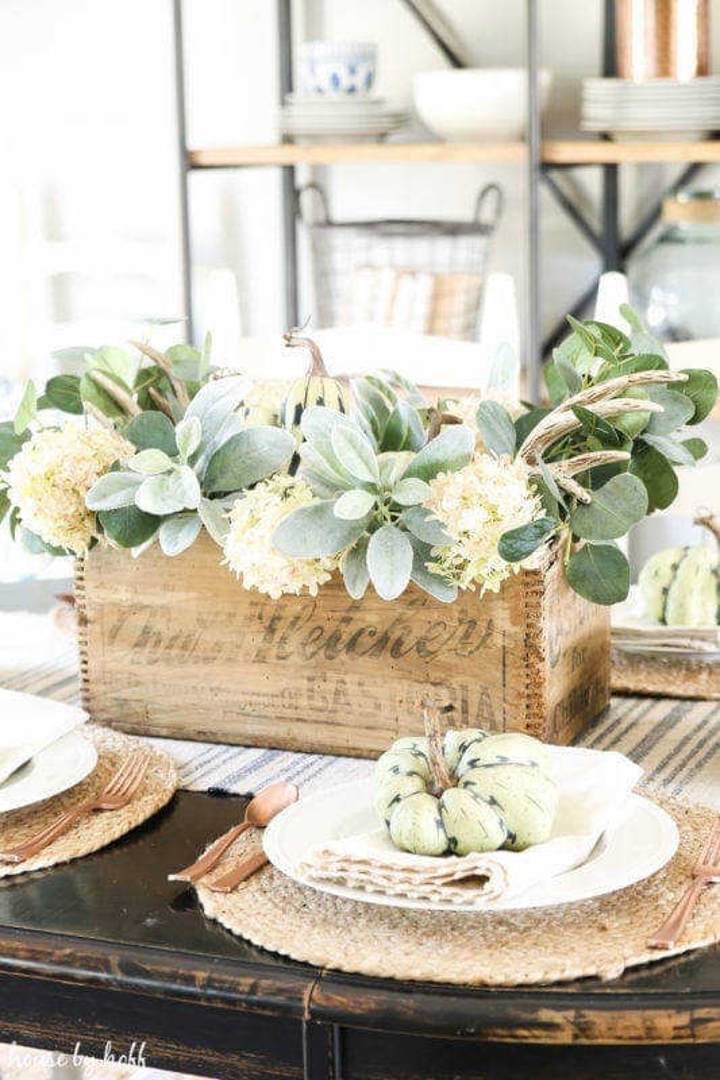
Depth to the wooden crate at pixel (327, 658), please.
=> About 75.0 in.
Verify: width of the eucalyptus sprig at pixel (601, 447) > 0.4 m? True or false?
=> False
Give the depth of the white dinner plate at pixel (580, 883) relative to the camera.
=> Approximately 61.0 in.
